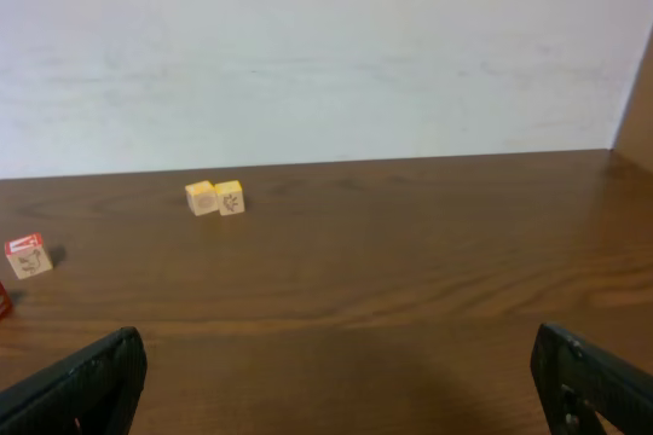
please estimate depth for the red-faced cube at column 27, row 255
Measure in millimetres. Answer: The camera is separated from the red-faced cube at column 27, row 255 by 369 mm.
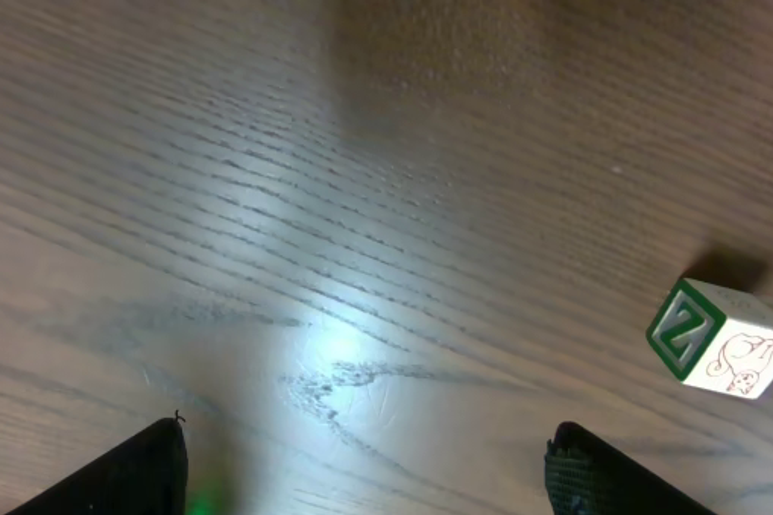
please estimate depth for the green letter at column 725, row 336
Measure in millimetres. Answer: The camera is separated from the green letter at column 725, row 336 by 166 mm.
